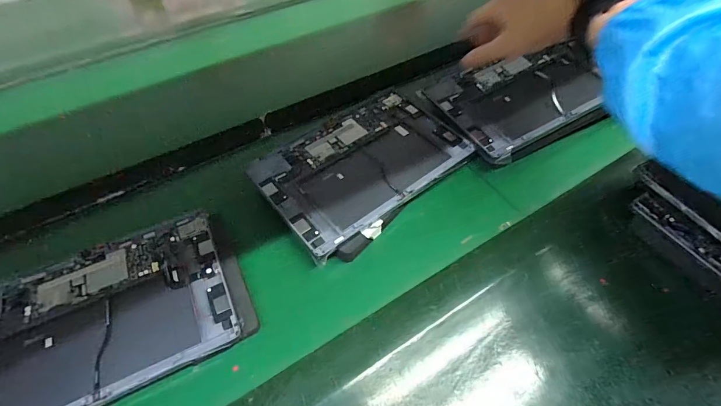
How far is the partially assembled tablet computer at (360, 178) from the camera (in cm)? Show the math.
Edges: (288, 227), (431, 113)
True size ≈ 23.4 cm
Size in the image = sqrt((431 - 288)^2 + (227 - 113)^2) = 183 px
Focal length ≈ 370 px
Distance = focal length * true size / size in the image = 370 * 23.4 / 183 = 47.3 cm
